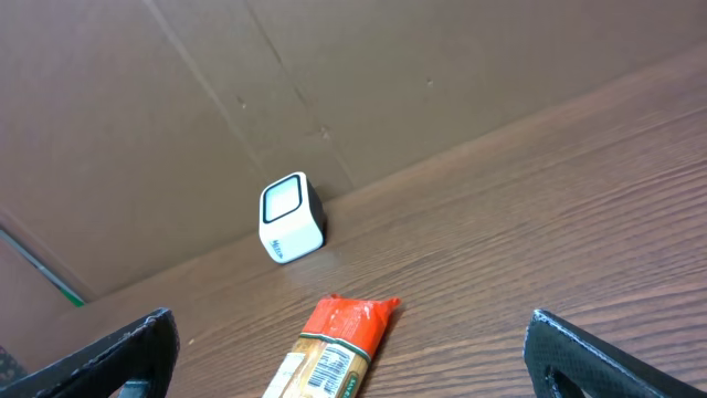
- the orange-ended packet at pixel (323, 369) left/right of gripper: left
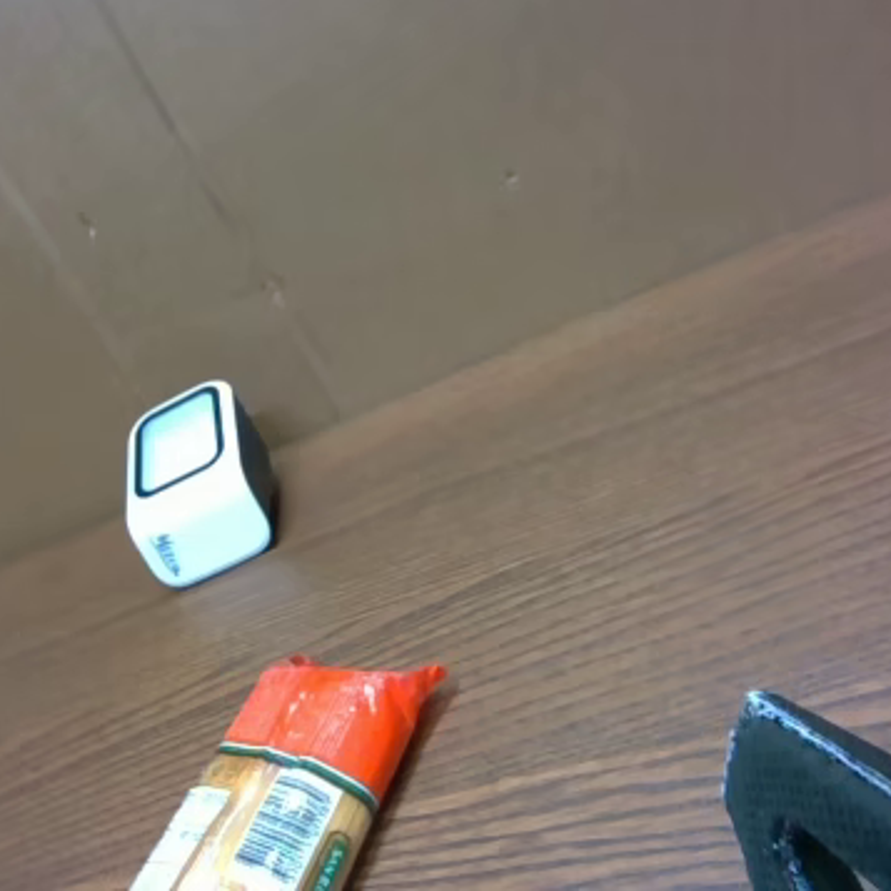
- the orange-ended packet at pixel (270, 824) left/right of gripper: left
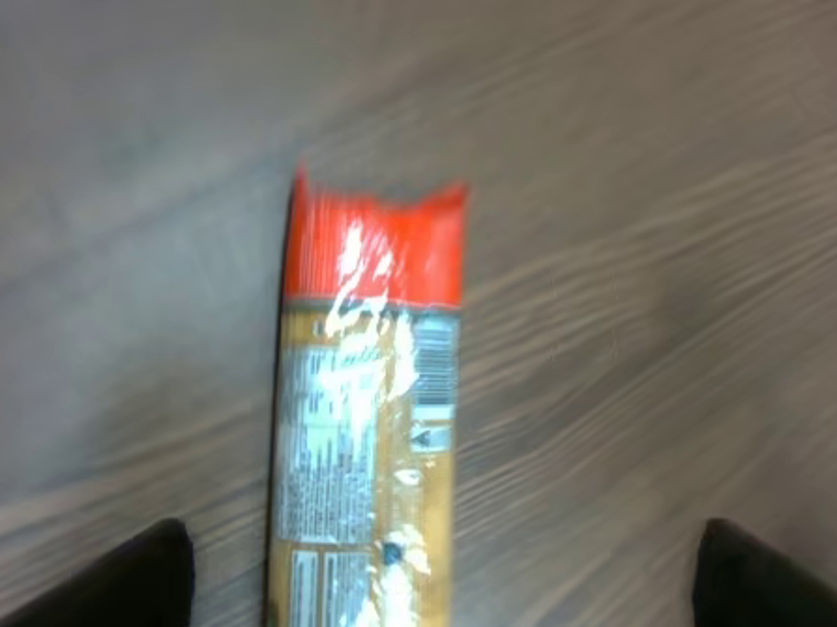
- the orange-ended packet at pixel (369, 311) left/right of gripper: left
